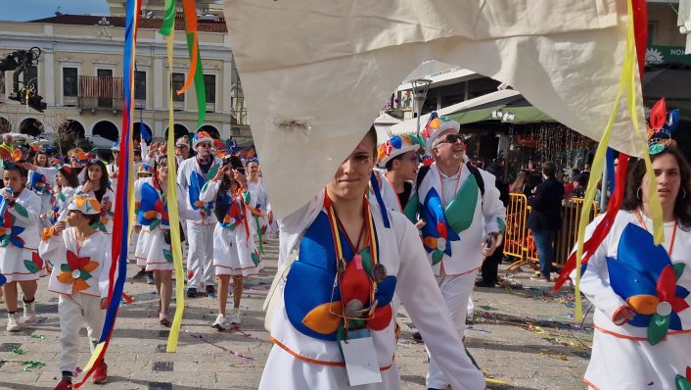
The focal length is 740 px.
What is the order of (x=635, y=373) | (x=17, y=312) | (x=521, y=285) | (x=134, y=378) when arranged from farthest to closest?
(x=521, y=285) → (x=17, y=312) → (x=134, y=378) → (x=635, y=373)

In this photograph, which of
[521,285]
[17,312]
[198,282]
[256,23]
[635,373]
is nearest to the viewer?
[256,23]

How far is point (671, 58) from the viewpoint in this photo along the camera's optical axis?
16.0 m

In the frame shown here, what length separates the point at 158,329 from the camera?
24.6 ft

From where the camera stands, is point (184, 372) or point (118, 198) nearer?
point (118, 198)

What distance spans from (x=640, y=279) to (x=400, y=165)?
2646 millimetres

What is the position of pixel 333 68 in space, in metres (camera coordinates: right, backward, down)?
(-0.03, -1.99, -0.34)

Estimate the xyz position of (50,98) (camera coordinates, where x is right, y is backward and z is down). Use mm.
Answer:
(-18222, -45200, -5954)

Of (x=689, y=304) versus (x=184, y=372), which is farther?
(x=184, y=372)

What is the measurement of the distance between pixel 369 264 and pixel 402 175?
10.9 feet

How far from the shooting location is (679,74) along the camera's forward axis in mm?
11151

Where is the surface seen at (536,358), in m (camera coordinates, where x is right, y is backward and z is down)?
(1.81, -7.02, 1.55)

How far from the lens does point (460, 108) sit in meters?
16.0

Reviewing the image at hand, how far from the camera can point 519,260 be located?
1317cm

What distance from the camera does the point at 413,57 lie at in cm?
200

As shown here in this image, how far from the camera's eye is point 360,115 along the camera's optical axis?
2.00 metres

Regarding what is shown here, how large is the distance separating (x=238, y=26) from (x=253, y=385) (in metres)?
4.22

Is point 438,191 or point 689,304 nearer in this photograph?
point 689,304

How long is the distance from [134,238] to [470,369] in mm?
12214

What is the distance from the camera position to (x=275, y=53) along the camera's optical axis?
6.55ft

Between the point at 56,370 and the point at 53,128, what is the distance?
1589 inches

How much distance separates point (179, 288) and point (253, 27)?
2.64 ft

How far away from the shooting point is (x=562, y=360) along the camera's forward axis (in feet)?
23.0
